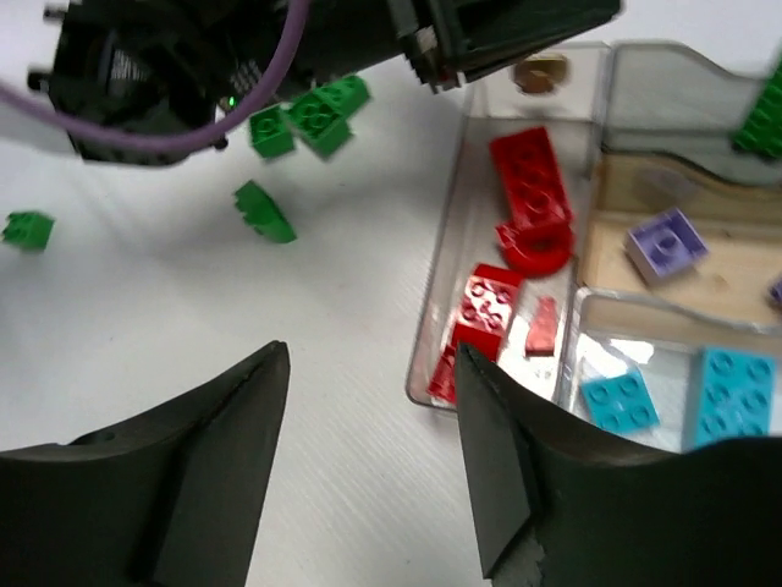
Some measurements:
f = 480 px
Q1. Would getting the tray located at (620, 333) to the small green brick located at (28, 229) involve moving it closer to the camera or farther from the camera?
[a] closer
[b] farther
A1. [b]

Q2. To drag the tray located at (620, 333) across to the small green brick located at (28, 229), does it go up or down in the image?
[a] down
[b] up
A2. [b]

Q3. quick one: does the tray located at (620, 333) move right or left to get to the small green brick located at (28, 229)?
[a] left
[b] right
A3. [a]

